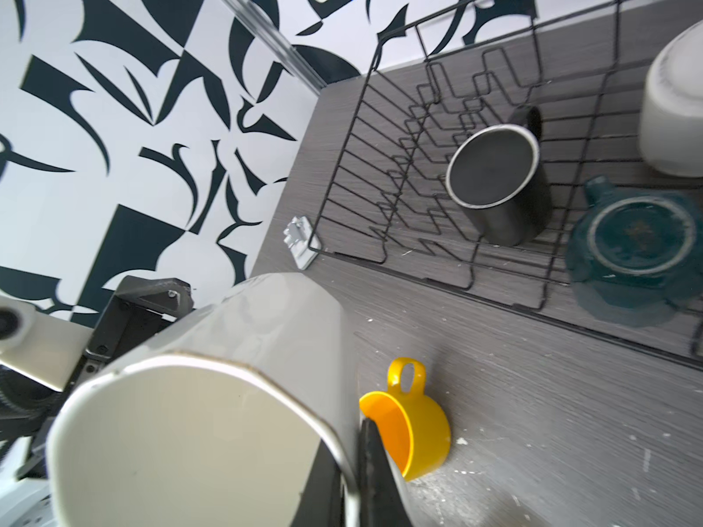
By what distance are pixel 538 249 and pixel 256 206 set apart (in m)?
0.669

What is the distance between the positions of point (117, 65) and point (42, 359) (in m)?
0.563

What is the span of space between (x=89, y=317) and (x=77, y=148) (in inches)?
12.27

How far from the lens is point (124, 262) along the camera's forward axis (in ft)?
2.045

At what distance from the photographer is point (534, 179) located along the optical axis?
0.832ft

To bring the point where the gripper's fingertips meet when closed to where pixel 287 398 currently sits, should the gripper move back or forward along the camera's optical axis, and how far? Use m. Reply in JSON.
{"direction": "back", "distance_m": 0.024}

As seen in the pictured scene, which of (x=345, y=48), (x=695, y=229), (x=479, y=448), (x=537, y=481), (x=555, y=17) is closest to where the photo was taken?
(x=695, y=229)

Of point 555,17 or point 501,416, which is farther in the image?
point 555,17

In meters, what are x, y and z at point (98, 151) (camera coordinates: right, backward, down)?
(-0.482, -0.560, -0.200)

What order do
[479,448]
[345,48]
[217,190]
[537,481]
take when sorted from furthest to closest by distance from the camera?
[217,190], [345,48], [479,448], [537,481]

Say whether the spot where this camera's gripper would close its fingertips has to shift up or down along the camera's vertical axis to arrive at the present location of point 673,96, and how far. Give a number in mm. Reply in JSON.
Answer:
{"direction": "up", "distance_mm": 165}

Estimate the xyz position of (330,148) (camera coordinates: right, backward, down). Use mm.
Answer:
(-49, -676, -247)

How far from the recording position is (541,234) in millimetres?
341

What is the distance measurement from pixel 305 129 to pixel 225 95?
22.4 cm

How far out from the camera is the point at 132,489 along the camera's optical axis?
97 mm

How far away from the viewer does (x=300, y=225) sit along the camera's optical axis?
25.21 inches

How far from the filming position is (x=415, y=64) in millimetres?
571

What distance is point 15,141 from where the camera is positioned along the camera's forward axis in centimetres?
48.6

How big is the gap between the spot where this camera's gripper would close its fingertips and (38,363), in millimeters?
278

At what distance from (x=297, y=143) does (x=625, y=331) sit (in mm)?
790

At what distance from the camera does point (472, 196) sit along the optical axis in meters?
0.279

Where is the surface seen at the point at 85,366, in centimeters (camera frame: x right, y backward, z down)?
(-22.9, -25.1, 8.3)

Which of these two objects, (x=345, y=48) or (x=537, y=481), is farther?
(x=345, y=48)

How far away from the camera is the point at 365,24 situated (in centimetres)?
58.5

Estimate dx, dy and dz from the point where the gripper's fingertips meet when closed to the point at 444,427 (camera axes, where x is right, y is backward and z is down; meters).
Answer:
(0.107, -0.240, 0.123)

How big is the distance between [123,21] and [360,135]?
0.476 metres
